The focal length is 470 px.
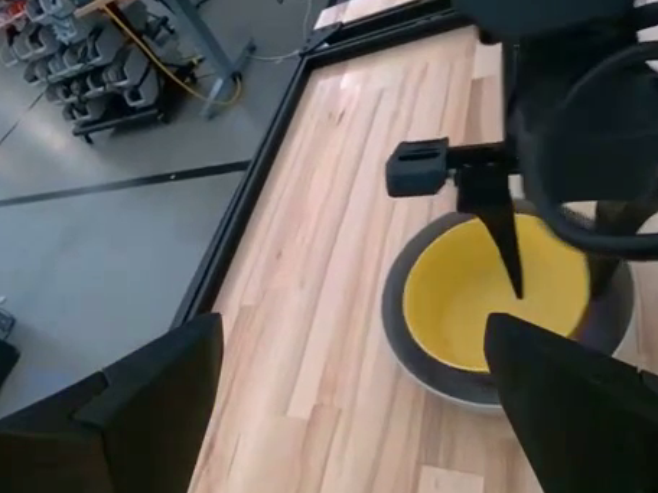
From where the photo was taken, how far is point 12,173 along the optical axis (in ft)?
12.155

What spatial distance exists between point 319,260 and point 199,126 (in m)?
2.548

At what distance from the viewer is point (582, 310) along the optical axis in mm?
273

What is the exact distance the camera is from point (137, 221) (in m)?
2.447

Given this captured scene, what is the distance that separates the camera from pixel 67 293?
2.323 metres

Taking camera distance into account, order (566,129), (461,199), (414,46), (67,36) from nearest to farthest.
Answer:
(566,129) → (461,199) → (414,46) → (67,36)

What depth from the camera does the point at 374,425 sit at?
1.146ft

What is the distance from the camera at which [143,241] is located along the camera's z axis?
230.5 centimetres

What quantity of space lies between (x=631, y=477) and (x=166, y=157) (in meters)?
2.895

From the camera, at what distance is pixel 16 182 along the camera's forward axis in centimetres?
353.6

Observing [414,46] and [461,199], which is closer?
[461,199]

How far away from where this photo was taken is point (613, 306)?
0.267 metres

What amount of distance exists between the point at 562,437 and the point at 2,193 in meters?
4.325

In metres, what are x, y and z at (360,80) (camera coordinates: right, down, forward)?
(0.042, -0.228, 0.645)

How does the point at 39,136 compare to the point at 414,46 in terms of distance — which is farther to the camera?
the point at 39,136

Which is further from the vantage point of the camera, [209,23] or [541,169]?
[209,23]

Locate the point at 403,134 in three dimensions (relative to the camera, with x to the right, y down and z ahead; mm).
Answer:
(84, -127, 537)

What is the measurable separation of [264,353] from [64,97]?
3313mm

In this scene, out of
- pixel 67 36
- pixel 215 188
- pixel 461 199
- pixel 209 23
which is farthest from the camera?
pixel 209 23

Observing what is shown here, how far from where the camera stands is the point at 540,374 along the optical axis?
3.37 inches

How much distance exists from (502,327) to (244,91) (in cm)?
290.9

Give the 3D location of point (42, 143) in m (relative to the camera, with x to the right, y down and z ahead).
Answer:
(-2.374, -0.854, 3.794)

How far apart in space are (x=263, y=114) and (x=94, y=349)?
1.450 m
